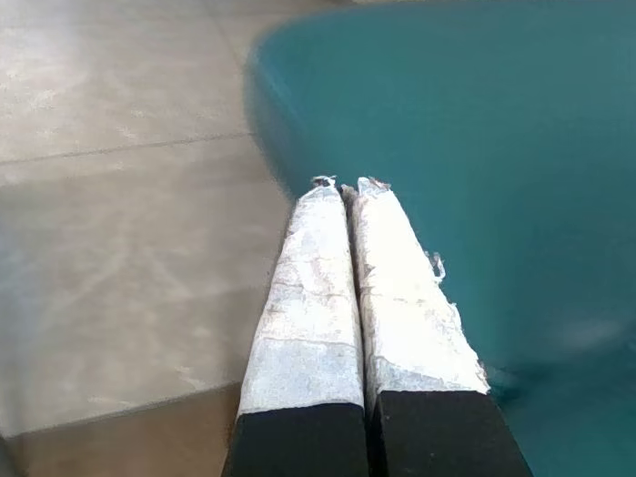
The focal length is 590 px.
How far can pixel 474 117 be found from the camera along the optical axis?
0.343 meters

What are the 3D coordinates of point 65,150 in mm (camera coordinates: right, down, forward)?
(-522, -181, 1188)

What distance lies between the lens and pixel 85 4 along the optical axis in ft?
5.419

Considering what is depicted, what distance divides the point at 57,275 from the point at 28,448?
11.87 inches

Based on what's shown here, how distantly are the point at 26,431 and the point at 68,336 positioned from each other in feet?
0.518

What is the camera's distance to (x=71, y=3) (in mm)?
1649

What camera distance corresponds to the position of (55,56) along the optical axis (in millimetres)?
1438

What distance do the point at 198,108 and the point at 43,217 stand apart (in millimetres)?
468

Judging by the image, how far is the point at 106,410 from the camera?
80.9 cm

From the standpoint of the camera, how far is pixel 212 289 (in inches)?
39.00

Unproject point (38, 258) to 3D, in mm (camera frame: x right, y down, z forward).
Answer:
(-475, 33, 978)

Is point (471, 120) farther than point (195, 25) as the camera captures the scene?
No

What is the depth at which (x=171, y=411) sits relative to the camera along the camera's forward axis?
823 mm

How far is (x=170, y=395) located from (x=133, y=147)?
601mm

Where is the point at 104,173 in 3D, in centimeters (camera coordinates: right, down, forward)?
(-42.8, -13.0, 115.6)

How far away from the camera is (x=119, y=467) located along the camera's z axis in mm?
757

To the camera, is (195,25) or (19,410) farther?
(195,25)

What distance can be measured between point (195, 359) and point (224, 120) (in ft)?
2.111

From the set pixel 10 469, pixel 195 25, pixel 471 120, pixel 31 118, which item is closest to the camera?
pixel 471 120

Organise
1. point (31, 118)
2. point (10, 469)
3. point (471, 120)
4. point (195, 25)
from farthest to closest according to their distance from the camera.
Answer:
point (195, 25), point (31, 118), point (10, 469), point (471, 120)

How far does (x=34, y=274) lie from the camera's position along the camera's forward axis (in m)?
0.955

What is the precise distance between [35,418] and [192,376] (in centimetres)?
22.0

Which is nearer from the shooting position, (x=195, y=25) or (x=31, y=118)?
(x=31, y=118)
